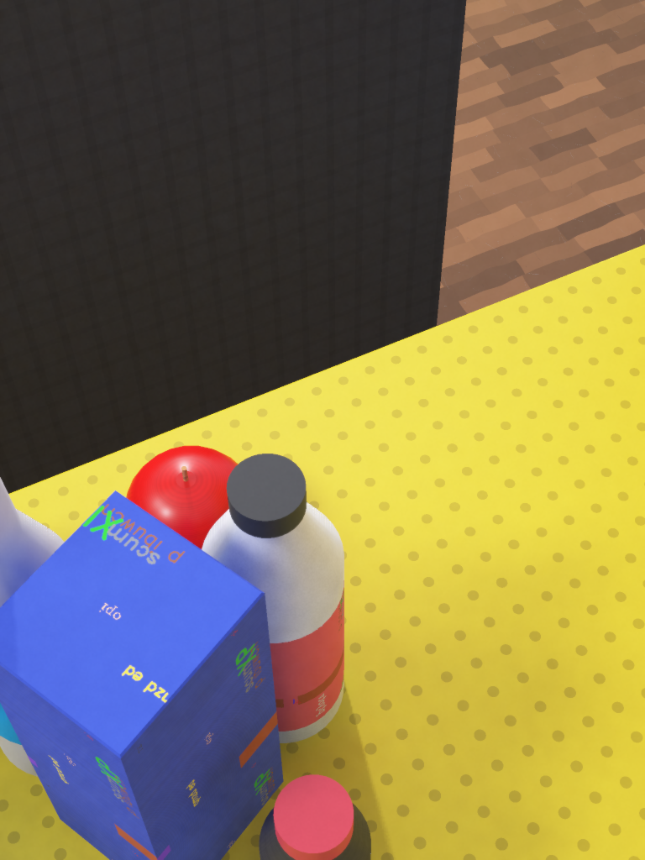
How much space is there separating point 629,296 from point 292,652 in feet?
1.13

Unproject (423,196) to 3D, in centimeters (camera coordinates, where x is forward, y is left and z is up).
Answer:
(116.3, -8.5, 19.5)

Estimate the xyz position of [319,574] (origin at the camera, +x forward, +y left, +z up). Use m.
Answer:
(0.551, 0.001, -0.057)

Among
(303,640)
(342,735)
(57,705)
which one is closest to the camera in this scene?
(57,705)

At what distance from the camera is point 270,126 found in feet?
3.34

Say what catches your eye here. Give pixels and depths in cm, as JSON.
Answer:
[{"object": "bottle", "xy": [292, 585], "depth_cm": 54.4}]

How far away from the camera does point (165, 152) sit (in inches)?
39.04

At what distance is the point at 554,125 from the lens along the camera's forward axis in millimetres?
2123

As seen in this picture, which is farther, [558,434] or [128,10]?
[128,10]

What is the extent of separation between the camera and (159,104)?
954mm

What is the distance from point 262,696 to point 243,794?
0.245 ft

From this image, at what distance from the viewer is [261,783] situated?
61.7 centimetres

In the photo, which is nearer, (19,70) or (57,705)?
(57,705)

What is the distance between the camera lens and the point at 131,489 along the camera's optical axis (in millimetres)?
682

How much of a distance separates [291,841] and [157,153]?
0.60 metres

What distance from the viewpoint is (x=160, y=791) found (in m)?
0.51

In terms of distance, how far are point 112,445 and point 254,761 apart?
68.0 cm

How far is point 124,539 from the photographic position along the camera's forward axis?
502 mm
